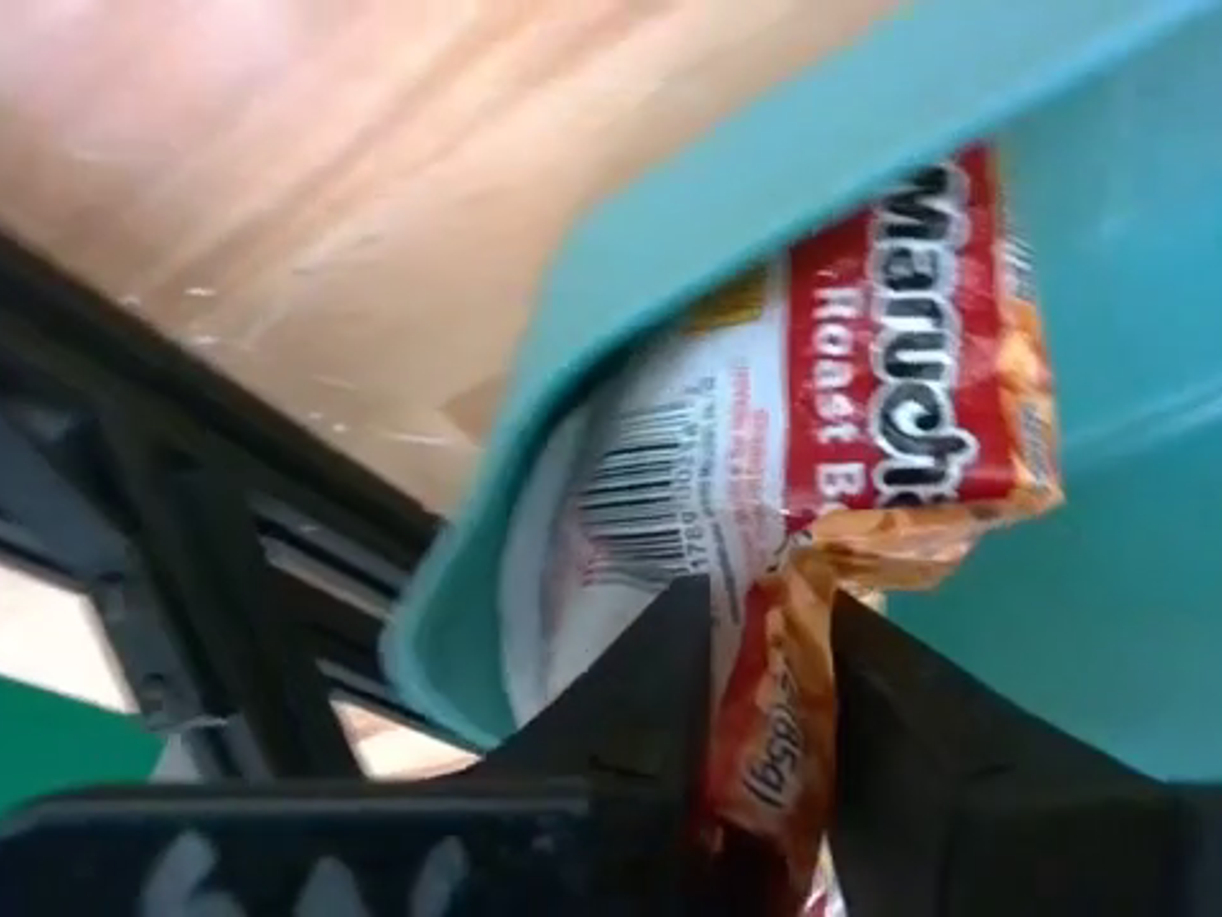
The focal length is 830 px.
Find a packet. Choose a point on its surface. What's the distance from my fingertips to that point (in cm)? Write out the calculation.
Where the fingertips would meet: at (752, 610), depth ≈ 11.0 cm
Packet: at (813, 441), depth ≈ 9.1 cm
Forward = object depth - fingertip depth = 9.1 - 11.0 = -1.9 cm
Right of the fingertips ≈ 0.5 cm
Down from the fingertips ≈ -2.2 cm
Straight-line distance = √(forward² + right² + down²) = √((-1.9)² + 0.5² + (-2.2)²) = 2.9 cm
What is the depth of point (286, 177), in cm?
12.9
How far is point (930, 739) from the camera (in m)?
0.064
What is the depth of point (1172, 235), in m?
0.147
